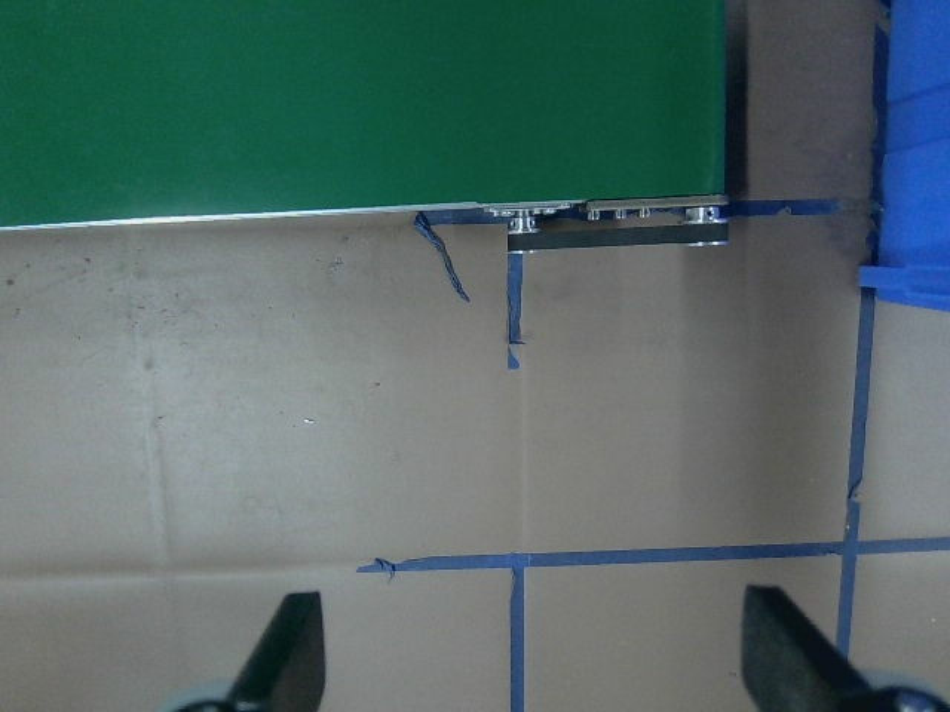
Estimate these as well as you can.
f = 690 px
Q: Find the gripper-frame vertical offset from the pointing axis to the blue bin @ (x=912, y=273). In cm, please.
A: up by 7.9cm
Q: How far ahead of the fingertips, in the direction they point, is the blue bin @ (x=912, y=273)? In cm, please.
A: 25.7cm
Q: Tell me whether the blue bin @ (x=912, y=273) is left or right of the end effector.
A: right
